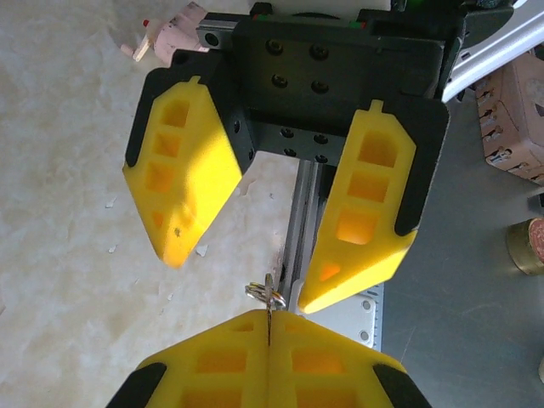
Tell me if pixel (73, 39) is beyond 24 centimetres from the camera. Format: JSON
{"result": true}
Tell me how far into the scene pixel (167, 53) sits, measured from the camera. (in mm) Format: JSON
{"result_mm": 429}
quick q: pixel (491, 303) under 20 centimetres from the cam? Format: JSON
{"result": false}
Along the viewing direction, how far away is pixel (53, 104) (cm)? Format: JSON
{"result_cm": 38.9}
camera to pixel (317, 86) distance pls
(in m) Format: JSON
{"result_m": 0.129}
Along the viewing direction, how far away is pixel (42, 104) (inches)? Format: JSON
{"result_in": 15.1}
